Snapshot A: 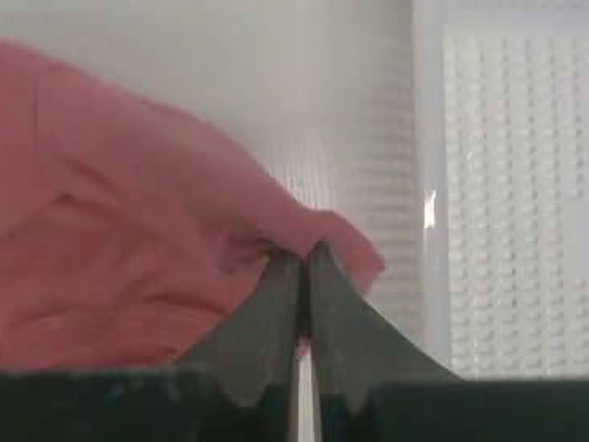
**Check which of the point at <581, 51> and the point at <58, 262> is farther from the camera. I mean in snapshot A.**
The point at <581, 51>.

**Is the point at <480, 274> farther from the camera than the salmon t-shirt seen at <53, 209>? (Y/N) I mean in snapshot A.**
Y.

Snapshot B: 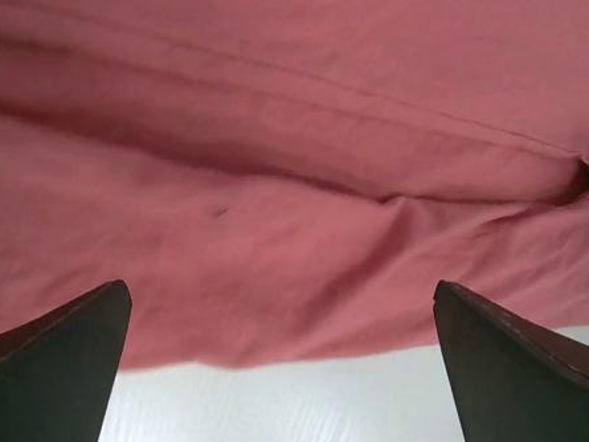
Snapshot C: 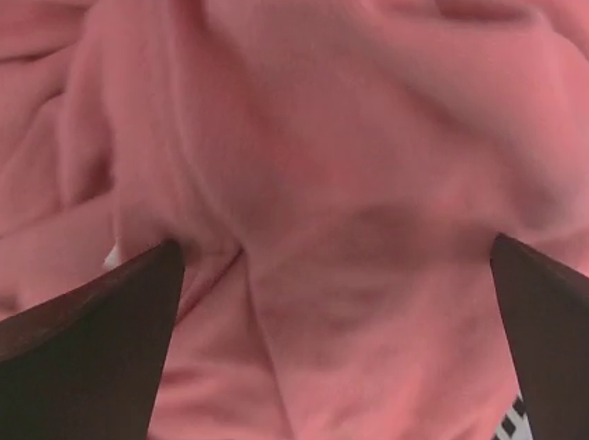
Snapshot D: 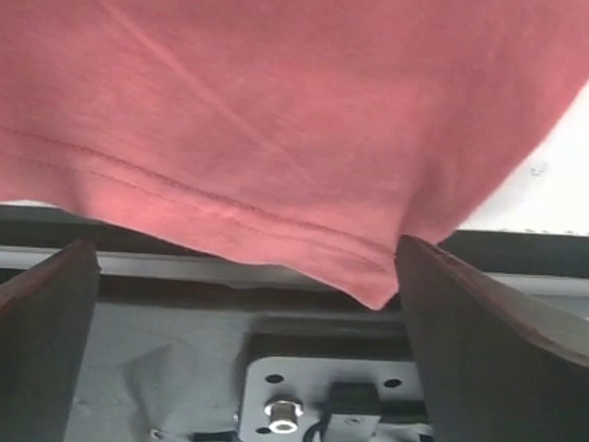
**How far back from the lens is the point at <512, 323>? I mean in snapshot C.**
Approximately 0.132 metres.

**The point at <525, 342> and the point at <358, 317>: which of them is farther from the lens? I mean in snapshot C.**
The point at <358, 317>.

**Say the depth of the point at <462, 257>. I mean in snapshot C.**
Approximately 0.144 metres.

